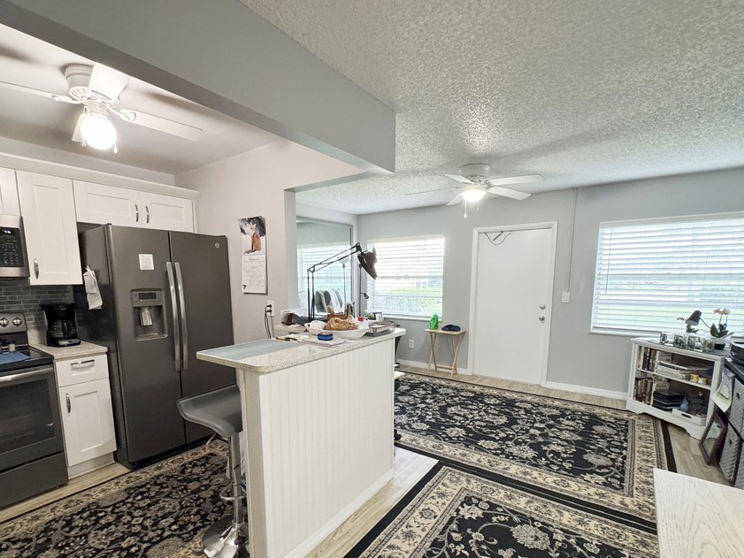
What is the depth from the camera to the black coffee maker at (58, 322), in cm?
265.4
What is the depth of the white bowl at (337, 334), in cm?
201.8
